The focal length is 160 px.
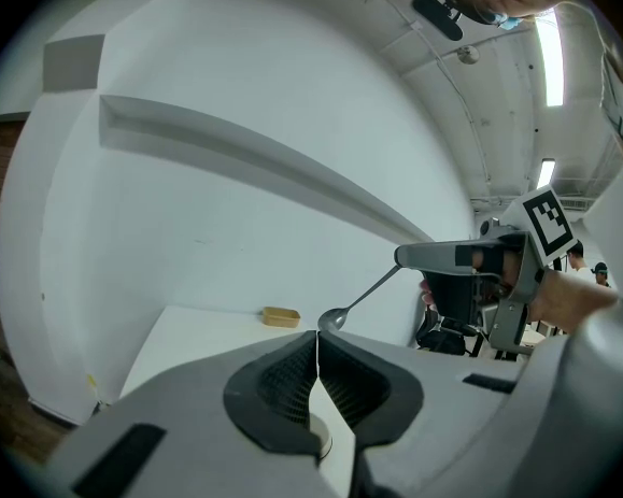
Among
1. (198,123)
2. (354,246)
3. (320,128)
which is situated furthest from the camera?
(354,246)

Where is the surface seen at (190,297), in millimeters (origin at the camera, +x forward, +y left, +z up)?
(570, 500, -199)

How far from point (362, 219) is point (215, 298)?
935 millimetres

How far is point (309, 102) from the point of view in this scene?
2.018 ft

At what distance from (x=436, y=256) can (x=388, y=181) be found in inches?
38.65

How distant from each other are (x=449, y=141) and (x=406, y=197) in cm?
186.3

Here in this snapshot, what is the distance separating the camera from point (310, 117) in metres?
0.625

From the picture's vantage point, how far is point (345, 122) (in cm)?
73.2

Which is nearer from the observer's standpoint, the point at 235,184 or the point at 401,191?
the point at 235,184

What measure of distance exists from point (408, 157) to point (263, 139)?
44.14 inches

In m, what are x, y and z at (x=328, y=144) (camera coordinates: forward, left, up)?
(0.683, -0.079, 0.488)

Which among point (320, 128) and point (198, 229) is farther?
point (320, 128)

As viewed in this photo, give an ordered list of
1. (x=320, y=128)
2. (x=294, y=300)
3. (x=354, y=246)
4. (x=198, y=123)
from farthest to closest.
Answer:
(x=354, y=246), (x=294, y=300), (x=320, y=128), (x=198, y=123)

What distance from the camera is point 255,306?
2.343 ft

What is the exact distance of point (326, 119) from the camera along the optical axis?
0.669m

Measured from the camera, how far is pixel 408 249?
15.8 cm

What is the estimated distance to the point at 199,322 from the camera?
0.500 metres

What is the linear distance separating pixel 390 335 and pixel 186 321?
62.86 inches

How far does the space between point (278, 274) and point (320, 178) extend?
0.533 metres

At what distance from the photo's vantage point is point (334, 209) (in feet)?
2.972

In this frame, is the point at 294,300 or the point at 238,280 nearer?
the point at 238,280

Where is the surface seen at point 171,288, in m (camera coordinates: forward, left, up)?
(0.529, 0.565, -0.158)

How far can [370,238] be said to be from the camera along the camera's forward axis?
3.544 ft
